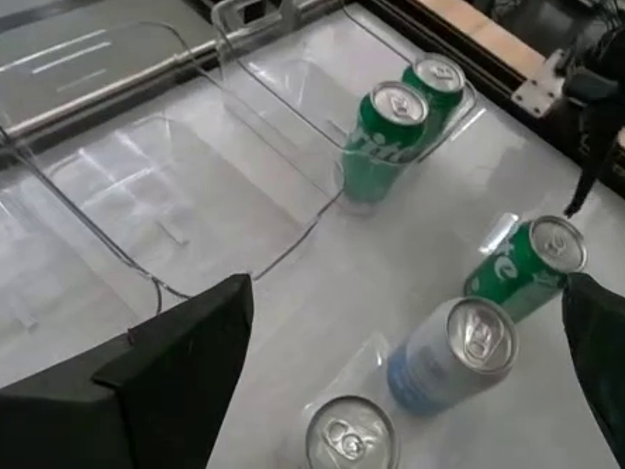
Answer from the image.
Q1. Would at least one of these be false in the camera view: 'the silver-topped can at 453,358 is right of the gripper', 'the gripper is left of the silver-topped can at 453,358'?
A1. no

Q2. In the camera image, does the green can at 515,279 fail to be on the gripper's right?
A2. no

